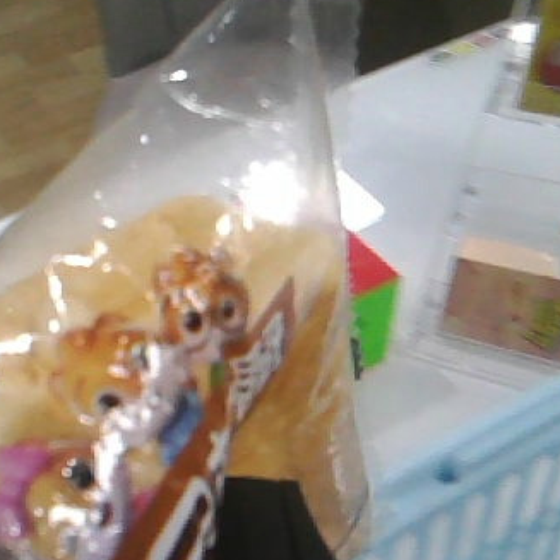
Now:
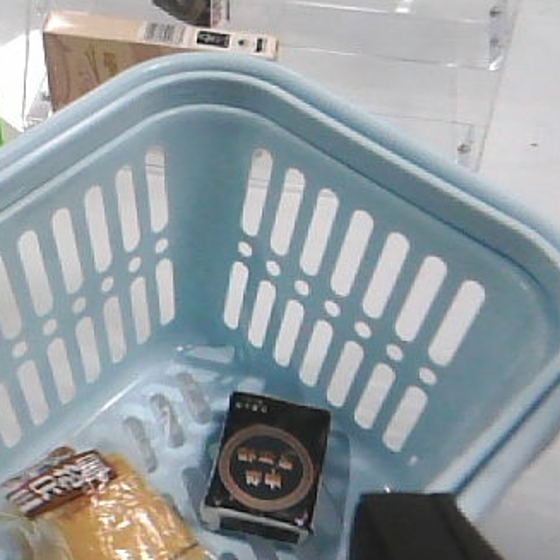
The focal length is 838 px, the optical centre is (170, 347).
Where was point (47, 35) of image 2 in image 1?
[458, 259]
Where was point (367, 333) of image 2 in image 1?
out of view
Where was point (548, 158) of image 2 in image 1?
out of view
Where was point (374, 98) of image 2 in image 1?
out of view
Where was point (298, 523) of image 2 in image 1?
out of view
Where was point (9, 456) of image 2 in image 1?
out of view
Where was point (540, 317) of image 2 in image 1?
out of view
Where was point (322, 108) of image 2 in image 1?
out of view
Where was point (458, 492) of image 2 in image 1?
out of view
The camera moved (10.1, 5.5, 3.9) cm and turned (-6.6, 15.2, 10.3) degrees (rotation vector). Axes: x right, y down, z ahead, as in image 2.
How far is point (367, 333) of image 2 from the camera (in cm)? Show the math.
Same point in image 1: out of view, so can't triangulate
Depth ≈ 42.0 cm
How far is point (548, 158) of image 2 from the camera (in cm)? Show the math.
Same point in image 1: out of view, so can't triangulate
Depth ≈ 60.5 cm
